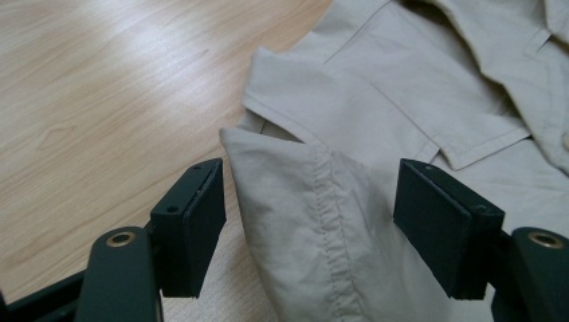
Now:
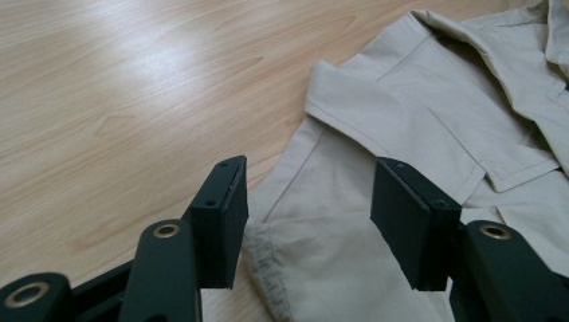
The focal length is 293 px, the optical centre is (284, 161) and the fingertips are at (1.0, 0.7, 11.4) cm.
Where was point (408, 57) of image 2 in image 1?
[363, 27]
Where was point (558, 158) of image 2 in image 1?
[529, 125]
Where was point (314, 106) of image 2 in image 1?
[249, 98]
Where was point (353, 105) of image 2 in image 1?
[288, 90]
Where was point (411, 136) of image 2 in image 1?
[347, 116]
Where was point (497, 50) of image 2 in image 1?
[467, 6]
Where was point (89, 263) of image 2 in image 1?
[19, 279]
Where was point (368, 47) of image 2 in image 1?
[319, 23]
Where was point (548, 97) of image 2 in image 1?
[525, 53]
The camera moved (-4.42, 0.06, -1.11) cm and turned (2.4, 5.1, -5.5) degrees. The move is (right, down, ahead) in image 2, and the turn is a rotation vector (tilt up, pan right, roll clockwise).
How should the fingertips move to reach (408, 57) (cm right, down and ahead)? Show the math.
Same point in image 1: (363, 27)
Lens distortion: small
Corrected for the turn = (363, 27) rotated by (-2.4, -5.1, 5.5) degrees = (346, 51)
Shift in x = 346 − 408 = -62 px
Pixels from centre = 346 − 284 = 62 px
Depth = (focal length × move right − pixels from centre × move ahead) ÷ shift = (293 × (-4.42) − 62 × (-1.11)) ÷ (-62) = (-1295.06 − (-68.82)) ÷ (-62) = -1226.24 ÷ (-62) = 19.8 cm
Right of the camera = (x − centre x) × depth ÷ focal length = (408 − 284) × 19.8 ÷ 293 = 8.4 cm
Down from the camera = (y − centre y) × depth ÷ focal length = (57 − 161) × 19.8 ÷ 293 = -7.0 cm
From the fingertips = (right, down, depth) − fingertips = (8.4, -7.0, 19.8) − (1.0, 0.7, 11.4) = (7.4, -7.7, 8.4) cm
Between the fingers? no
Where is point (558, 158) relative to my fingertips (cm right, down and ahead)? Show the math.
Same point in image 1: (529, 125)
Lens distortion: small
Corrected for the turn = (529, 125) rotated by (-2.4, -5.1, 5.5) degrees = (489, 160)
Shift in x = 489 − 558 = -69 px
Pixels from centre = 489 − 284 = 205 px
Depth = (focal length × move right − pixels from centre × move ahead) ÷ shift = (293 × (-4.42) − 205 × (-1.11)) ÷ (-69) = (-1295.06 − (-227.55)) ÷ (-69) = -1067.51 ÷ (-69) = 15.5 cm
Right of the camera ≈ 14.7 cm
Down from the camera ≈ -0.1 cm
From the fingertips = (right, down, depth) − fingertips = (14.7, -0.1, 15.5) − (1.0, 0.7, 11.4) = (13.7, -0.8, 4.1) cm
Between the fingers? no
